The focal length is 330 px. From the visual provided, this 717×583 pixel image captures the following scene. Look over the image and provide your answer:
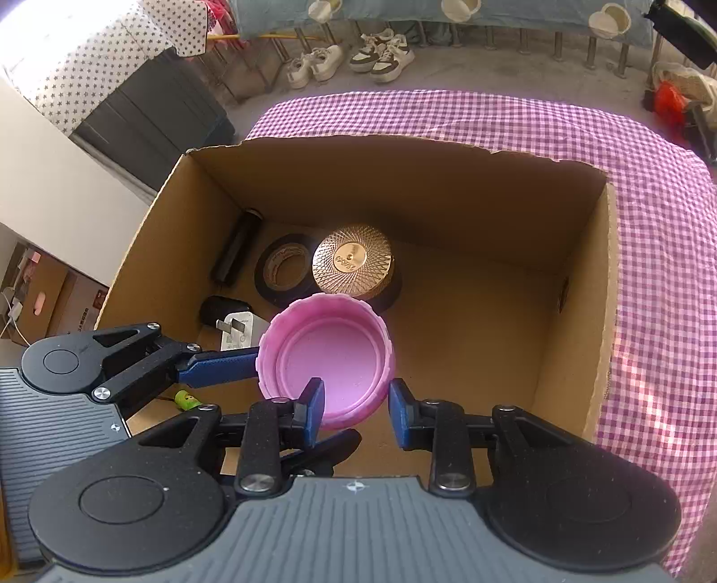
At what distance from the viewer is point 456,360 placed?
21.9cm

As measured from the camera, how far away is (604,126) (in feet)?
0.764

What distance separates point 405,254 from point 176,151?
103.5 centimetres

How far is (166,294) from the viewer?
233mm

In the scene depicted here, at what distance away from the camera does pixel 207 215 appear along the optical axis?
25.3 centimetres

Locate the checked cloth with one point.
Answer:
[650,233]

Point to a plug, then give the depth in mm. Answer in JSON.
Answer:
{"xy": [238, 330], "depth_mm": 223}

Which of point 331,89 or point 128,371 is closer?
point 128,371

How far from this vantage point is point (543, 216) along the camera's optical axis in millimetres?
160

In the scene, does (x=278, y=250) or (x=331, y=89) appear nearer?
(x=278, y=250)

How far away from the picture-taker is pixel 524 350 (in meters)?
0.207

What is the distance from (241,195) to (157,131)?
880mm

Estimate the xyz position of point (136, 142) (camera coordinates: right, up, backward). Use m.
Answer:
(-0.667, 0.496, -0.766)

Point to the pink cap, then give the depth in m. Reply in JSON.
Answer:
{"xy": [327, 354], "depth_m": 0.150}

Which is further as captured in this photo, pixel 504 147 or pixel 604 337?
pixel 504 147

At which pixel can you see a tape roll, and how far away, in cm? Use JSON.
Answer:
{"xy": [282, 269], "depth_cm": 27.9}

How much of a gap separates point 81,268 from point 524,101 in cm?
99.2

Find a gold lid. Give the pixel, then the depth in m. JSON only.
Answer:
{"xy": [352, 260], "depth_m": 0.222}

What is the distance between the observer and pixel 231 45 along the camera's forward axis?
119.2 cm

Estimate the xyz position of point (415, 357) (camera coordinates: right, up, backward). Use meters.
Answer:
(0.041, -0.035, -0.229)

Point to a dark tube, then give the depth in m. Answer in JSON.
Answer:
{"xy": [238, 251], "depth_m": 0.284}

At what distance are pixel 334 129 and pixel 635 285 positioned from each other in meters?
0.340

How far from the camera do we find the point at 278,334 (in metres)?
0.151
